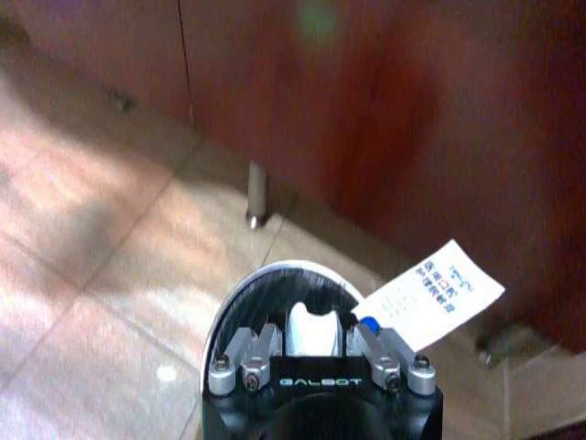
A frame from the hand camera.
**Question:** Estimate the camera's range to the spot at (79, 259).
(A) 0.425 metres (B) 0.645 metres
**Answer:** B

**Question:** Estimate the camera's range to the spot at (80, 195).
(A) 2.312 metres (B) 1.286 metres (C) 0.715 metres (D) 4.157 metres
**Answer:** C

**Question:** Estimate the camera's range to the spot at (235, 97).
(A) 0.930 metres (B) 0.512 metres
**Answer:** B

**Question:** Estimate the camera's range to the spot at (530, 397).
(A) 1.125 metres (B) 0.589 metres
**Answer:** B

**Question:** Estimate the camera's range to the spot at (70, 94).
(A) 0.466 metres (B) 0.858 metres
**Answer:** B

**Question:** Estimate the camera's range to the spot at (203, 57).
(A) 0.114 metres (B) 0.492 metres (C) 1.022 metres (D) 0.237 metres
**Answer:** B

